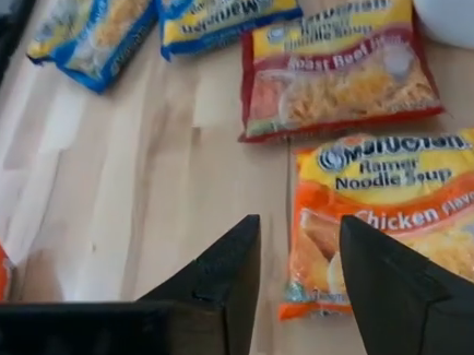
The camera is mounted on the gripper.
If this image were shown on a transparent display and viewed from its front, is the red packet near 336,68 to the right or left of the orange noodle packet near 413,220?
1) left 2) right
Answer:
1) left
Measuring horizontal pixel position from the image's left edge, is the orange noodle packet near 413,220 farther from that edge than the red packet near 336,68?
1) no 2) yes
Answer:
2) yes
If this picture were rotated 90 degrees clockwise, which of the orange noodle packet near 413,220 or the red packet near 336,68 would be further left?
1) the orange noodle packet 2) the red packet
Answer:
1) the orange noodle packet
